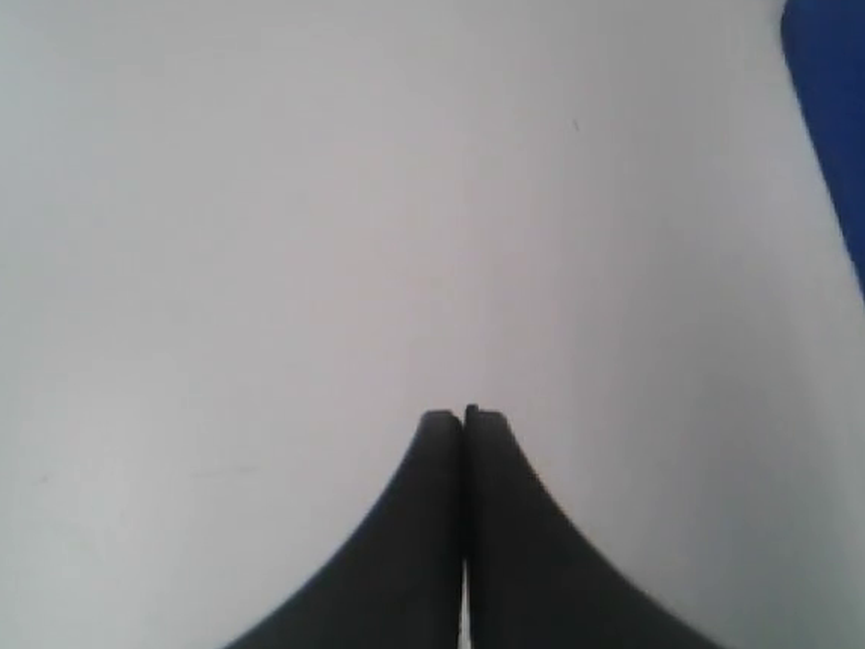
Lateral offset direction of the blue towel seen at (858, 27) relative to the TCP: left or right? right
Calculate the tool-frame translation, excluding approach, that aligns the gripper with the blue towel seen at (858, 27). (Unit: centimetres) right: 22.1 cm and up: 5.0 cm
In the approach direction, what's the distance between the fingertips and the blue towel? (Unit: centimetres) 33.2 cm
